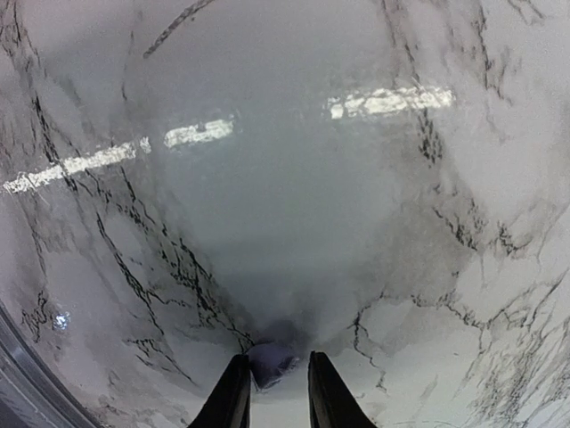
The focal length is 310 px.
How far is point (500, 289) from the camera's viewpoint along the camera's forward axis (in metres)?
0.093

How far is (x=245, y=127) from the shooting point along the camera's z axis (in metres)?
0.071

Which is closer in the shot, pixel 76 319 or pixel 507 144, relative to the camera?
pixel 507 144

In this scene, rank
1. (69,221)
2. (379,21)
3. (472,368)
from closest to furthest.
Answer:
(379,21)
(69,221)
(472,368)

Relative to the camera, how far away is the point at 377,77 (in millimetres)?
66

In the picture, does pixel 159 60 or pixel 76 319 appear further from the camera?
pixel 76 319

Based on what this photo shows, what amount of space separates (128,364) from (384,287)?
105 mm

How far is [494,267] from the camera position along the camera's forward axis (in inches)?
3.48

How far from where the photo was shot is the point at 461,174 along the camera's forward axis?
0.075 meters

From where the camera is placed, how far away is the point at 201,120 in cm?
7.0

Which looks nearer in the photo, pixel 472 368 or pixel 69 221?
pixel 69 221

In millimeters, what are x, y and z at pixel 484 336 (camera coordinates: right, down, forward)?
(89, 53, 103)

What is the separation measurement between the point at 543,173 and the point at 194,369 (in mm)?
145

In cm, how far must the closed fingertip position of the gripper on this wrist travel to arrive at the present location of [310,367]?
1.0

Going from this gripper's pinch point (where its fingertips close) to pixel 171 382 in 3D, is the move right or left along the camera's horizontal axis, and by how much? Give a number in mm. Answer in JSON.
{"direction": "left", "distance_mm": 46}

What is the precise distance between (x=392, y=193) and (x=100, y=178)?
0.080 m

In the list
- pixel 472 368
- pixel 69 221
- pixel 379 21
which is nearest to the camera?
pixel 379 21

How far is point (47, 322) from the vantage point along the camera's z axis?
0.100 m

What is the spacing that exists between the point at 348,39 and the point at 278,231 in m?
0.052

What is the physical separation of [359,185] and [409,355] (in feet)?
0.247

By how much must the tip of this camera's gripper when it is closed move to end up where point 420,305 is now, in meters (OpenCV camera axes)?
(0.048, -0.020, 0.000)

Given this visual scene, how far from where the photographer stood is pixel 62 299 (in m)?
0.094

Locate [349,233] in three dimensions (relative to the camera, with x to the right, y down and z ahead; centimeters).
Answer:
(2.0, 0.6, 8.2)

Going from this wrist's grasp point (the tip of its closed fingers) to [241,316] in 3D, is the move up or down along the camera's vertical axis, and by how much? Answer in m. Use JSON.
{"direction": "up", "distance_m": 0.019}

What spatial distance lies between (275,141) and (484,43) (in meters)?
0.063

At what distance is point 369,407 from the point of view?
120 millimetres

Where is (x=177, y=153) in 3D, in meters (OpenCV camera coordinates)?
(-0.025, -0.015, 0.073)
